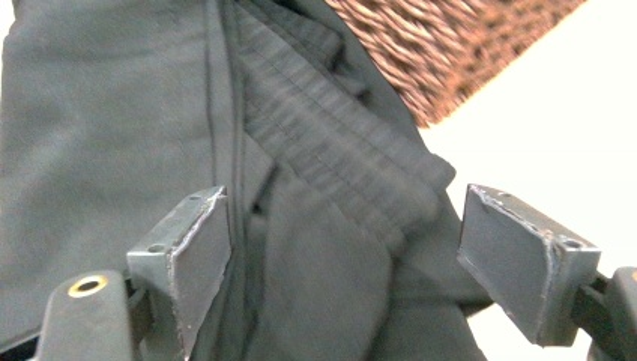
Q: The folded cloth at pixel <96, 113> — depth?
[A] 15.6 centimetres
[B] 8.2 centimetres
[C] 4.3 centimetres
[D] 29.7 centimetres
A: A
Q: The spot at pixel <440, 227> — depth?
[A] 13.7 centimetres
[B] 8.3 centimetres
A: A
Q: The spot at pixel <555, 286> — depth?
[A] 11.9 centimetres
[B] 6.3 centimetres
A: B
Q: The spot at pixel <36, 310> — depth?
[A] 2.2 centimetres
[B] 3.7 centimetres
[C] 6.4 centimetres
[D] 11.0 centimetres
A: D
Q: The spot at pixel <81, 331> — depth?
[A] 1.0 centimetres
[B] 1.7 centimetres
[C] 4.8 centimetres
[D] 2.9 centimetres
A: C
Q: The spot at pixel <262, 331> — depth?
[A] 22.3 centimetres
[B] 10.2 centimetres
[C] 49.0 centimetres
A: B
